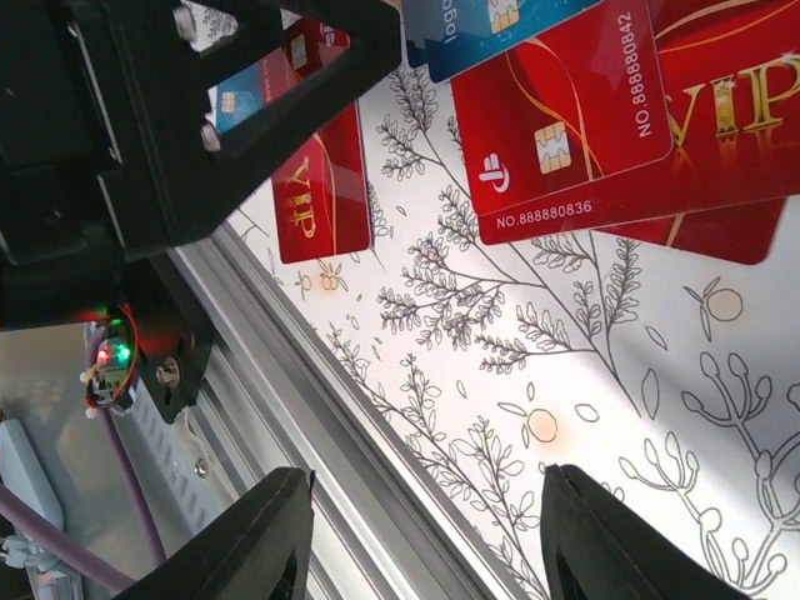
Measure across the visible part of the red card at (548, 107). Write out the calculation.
True size ≈ 5.2 cm
Edge pixels: (461, 137), (658, 71)
Size in pixels = √((658 - 461)² + (137 - 71)²) = 208 px
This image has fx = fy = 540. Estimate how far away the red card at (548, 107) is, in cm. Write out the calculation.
Depth = focal length · true size / size in pixels = 540 · 5.2 / 208 = 13.5 cm
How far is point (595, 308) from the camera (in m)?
0.129
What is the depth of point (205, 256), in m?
0.259
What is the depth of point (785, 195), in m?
0.100
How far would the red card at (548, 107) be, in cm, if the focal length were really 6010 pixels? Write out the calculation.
Depth = focal length · true size / size in pixels = 6010 · 5.2 / 208 = 150.2 cm
